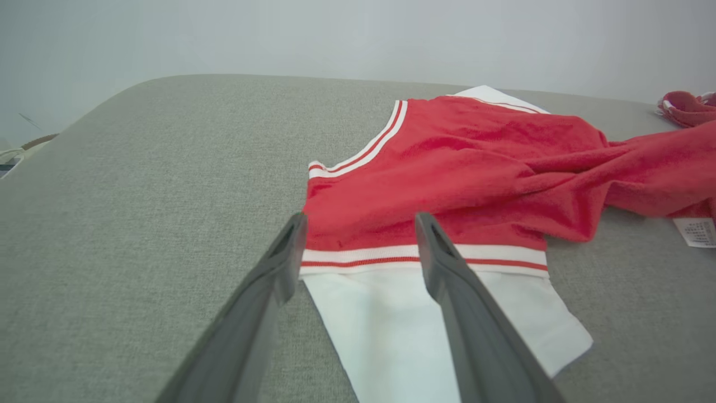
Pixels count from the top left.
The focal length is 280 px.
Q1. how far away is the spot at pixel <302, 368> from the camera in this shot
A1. 13.7cm

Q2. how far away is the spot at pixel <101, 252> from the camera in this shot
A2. 16.8cm

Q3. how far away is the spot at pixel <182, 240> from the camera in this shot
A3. 17.6cm

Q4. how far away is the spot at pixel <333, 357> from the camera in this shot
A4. 14.1cm

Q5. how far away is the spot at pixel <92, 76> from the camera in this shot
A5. 53.6cm

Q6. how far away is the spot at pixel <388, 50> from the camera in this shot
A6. 55.2cm

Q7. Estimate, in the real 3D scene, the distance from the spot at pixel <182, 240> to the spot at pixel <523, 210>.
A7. 23.5cm

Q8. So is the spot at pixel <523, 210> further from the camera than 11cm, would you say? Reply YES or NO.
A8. YES

